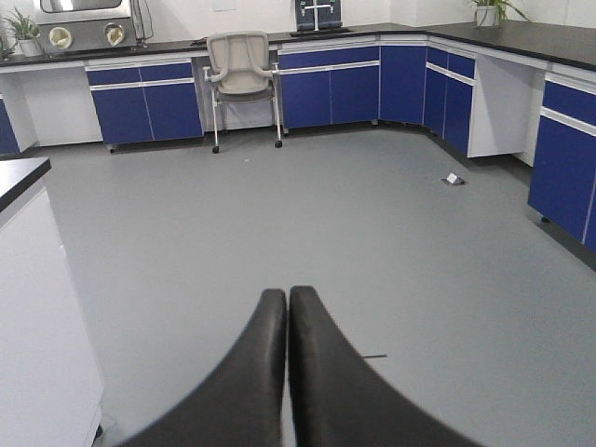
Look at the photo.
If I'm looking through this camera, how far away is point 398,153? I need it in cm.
326.2cm
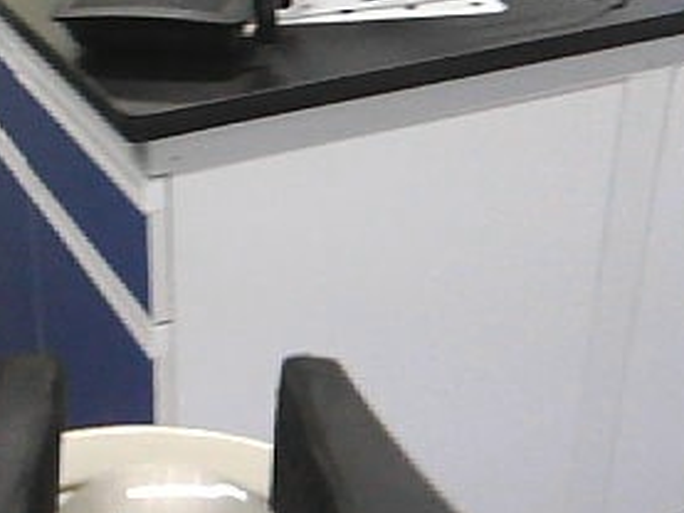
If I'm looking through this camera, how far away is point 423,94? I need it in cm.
112.4cm
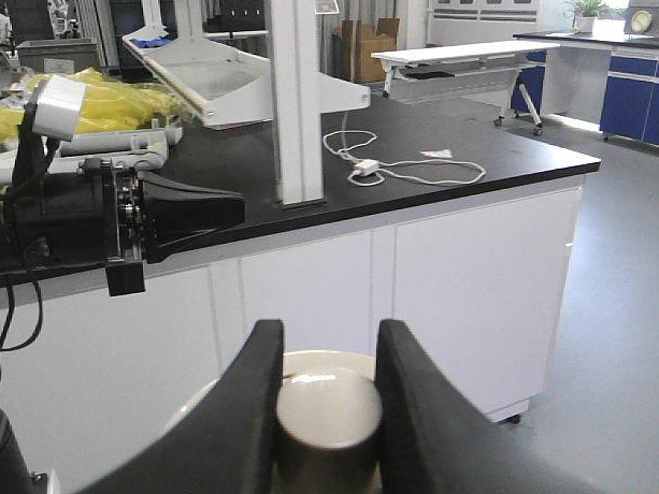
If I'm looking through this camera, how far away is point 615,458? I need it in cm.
147.7cm
